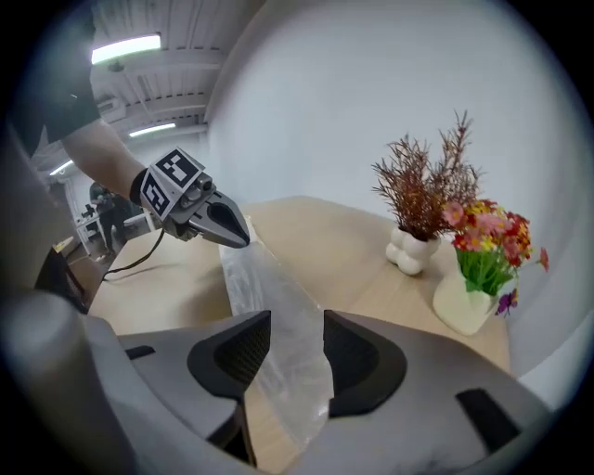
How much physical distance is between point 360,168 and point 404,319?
0.66 m

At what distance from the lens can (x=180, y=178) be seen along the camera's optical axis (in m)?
0.15

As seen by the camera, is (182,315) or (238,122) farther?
(238,122)

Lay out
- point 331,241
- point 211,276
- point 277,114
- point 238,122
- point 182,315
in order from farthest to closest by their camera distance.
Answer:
1. point 238,122
2. point 277,114
3. point 331,241
4. point 211,276
5. point 182,315

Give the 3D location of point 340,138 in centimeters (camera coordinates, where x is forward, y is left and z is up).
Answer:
(63.4, -22.3, 53.3)

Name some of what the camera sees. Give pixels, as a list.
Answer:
- wall (371, 103)

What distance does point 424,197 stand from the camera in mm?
179

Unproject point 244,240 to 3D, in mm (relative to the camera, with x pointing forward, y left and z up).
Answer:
(240, 95, -3)

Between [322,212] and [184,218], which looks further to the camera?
[322,212]

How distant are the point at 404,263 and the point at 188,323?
408 mm

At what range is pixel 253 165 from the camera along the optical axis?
1.44m

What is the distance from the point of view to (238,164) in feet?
5.76

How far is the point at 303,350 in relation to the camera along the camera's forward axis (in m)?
0.15

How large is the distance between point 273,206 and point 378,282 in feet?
1.95

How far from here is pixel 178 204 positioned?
0.17 meters

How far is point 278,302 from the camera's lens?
0.21 metres

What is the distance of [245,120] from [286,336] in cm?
200.7

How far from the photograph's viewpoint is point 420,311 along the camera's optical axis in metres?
0.18
